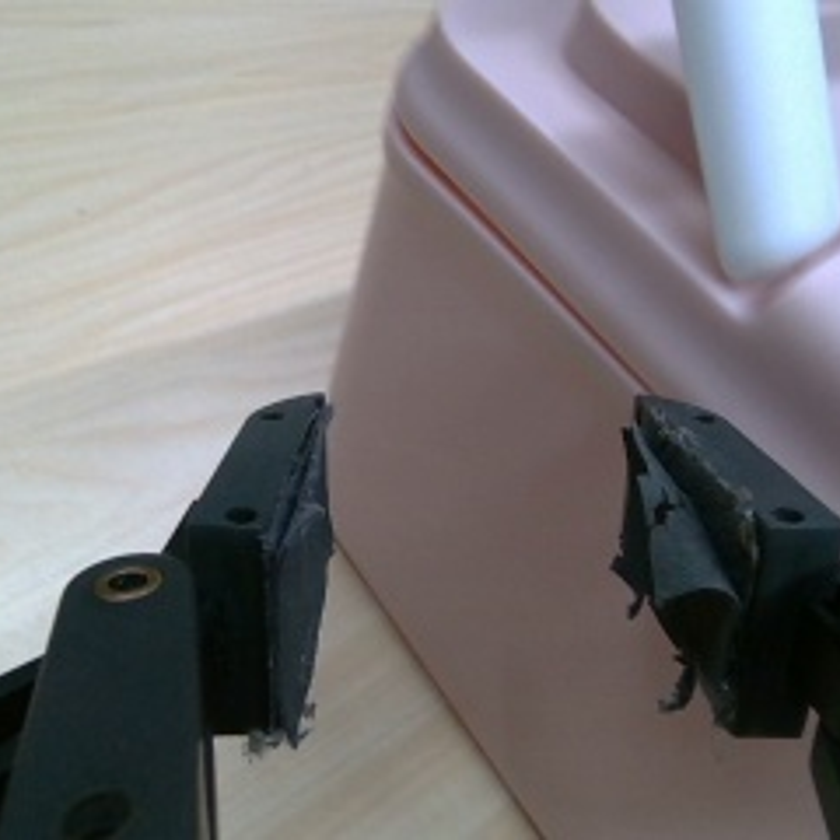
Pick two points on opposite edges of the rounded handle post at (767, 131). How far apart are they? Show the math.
Actual size ≈ 1.9 cm
Opposite edges: (699, 143), (827, 122)
Apparent size = √((827 - 699)² + (143 - 122)²) = 130 px
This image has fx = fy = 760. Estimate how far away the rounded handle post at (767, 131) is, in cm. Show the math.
Depth = focal length · actual size / apparent size = 760 · 1.9 / 130 = 11.1 cm
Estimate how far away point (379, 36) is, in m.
0.435
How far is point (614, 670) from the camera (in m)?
0.156
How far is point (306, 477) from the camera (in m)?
0.088
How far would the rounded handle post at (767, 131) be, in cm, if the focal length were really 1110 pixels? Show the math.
Depth = focal length · actual size / apparent size = 1110 · 1.9 / 130 = 16.2 cm
